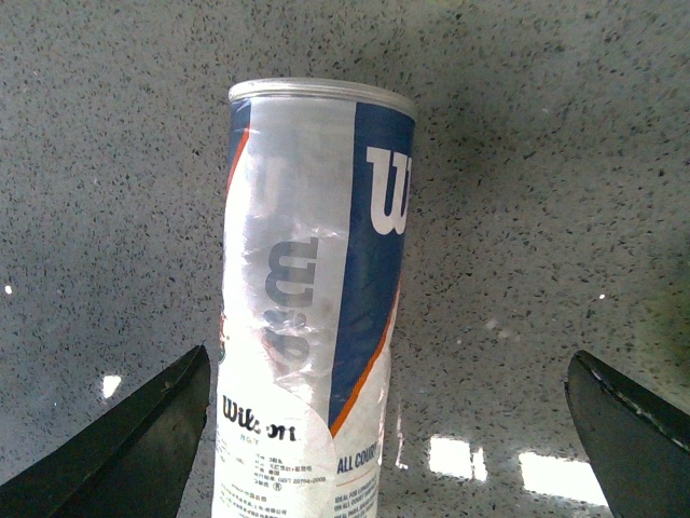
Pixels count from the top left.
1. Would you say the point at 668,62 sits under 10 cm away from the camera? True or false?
False
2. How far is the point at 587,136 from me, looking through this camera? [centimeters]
17.9
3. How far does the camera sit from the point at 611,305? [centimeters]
18.3
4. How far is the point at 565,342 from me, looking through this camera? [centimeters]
18.9
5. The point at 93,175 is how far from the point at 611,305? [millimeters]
286
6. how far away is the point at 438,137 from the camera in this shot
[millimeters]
197
